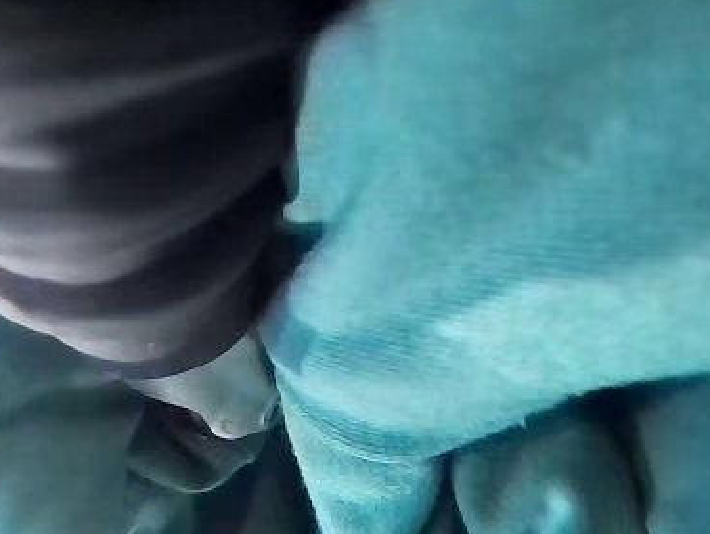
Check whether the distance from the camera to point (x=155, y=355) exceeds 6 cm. Yes
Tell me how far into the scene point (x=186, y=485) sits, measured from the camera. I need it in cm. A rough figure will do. Around 9 cm
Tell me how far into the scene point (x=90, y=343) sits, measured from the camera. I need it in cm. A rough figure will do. Around 7 cm
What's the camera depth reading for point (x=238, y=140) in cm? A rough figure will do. Around 6 cm
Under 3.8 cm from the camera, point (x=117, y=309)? No
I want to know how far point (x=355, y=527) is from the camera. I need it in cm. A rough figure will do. Around 7 cm
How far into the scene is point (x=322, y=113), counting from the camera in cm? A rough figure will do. Around 6 cm
